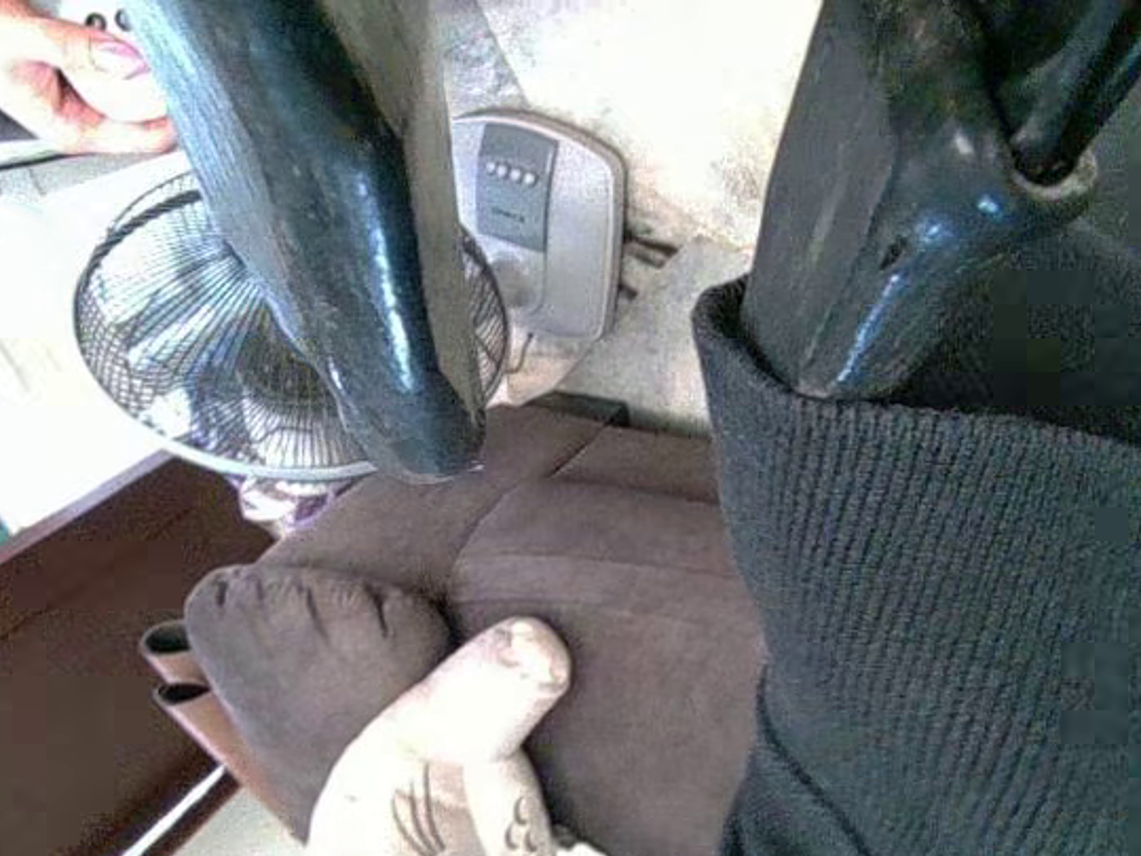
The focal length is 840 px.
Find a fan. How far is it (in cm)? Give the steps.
Position in the image: (229, 341)
Endpoints: (112, 228), (273, 479)
Span in the image = √((273 − 112)² + (479 − 228)²) = 298 px
True span ≈ 25.1 cm
Distance = focal length × true span / span in the image = 840 × 25.1 / 298 = 70.8 cm
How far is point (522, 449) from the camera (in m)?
0.868
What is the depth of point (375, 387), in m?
0.073
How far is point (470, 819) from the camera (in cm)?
71.3
